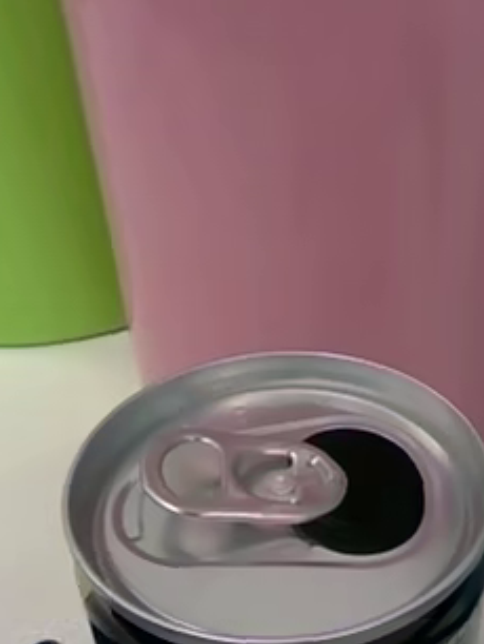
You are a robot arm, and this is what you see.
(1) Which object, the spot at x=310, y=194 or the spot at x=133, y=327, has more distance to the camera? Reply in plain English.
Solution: I'd go with the spot at x=133, y=327.
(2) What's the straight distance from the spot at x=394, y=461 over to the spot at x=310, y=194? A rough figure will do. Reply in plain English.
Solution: About 0.09 m.
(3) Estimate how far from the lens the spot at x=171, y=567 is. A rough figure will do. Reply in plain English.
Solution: 0.09 m, roughly.
